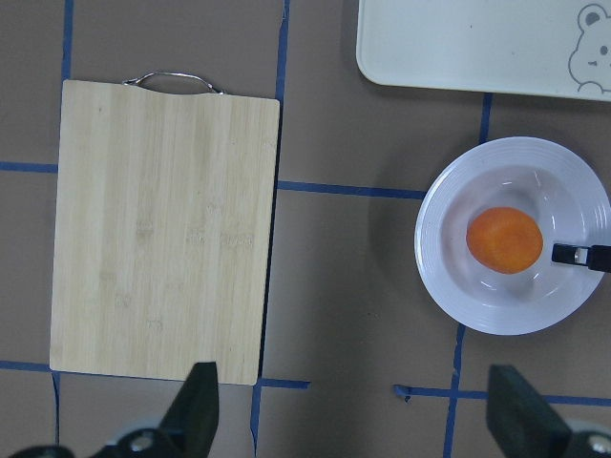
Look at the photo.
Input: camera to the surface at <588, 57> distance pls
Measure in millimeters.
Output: Around 512 millimeters
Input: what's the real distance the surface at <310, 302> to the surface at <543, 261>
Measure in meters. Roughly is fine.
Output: Around 0.28 meters
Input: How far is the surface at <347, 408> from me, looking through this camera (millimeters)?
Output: Around 542 millimeters
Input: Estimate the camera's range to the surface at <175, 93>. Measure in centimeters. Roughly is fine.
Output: Around 50 centimeters
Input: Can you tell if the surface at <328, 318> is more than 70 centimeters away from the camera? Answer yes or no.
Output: No
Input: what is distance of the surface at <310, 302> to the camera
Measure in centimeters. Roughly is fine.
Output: Around 53 centimeters
